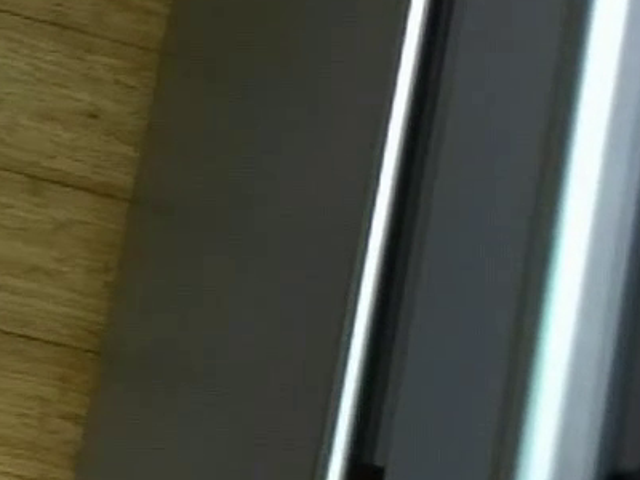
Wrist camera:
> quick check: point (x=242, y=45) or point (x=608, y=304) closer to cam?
point (x=608, y=304)
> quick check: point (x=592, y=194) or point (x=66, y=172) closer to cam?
point (x=592, y=194)
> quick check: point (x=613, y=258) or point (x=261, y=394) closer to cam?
point (x=613, y=258)
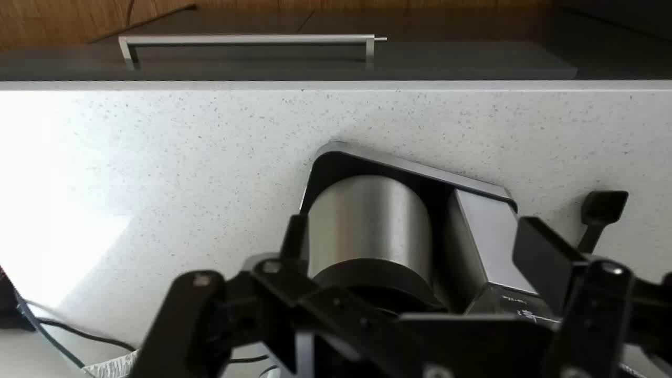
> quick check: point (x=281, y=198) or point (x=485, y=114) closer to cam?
point (x=485, y=114)
